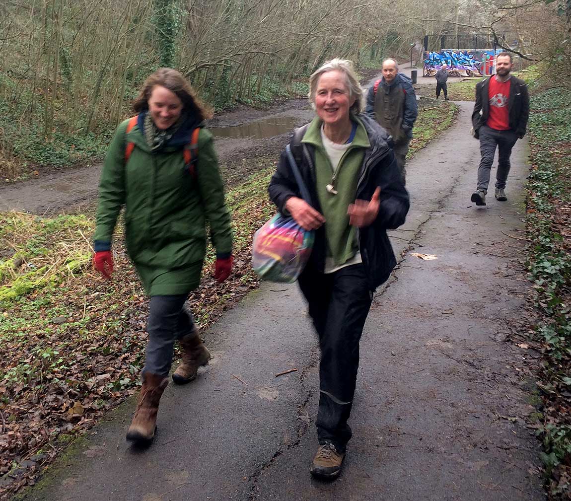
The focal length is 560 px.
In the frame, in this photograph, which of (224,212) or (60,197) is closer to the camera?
(224,212)

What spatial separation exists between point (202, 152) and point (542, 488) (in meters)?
2.62

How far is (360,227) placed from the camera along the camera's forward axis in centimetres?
291

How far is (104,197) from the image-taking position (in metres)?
3.37

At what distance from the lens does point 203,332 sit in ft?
15.9

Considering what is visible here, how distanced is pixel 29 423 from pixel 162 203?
1759mm

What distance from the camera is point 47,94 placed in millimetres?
18188

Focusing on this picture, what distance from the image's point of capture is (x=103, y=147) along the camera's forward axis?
1906 cm

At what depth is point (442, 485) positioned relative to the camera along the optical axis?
9.53 feet

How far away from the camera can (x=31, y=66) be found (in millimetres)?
17859

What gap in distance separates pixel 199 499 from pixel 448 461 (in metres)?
1.37

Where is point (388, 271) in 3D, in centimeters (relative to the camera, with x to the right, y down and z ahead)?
(56, 11, 306)

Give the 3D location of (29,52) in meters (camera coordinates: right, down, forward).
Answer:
(-8.14, -6.27, 17.62)

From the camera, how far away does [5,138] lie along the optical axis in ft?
55.3

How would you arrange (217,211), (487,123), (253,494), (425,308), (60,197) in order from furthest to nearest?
(60,197) → (487,123) → (425,308) → (217,211) → (253,494)

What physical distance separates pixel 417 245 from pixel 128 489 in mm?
4818

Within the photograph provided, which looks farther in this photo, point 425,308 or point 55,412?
point 425,308

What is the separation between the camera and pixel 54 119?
18.9m

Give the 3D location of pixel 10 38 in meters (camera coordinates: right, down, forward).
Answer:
(-8.18, -6.29, 16.52)

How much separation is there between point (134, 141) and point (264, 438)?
6.36 ft

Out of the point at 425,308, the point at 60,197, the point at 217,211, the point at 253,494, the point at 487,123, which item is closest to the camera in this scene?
the point at 253,494

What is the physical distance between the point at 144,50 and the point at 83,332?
19.1 metres
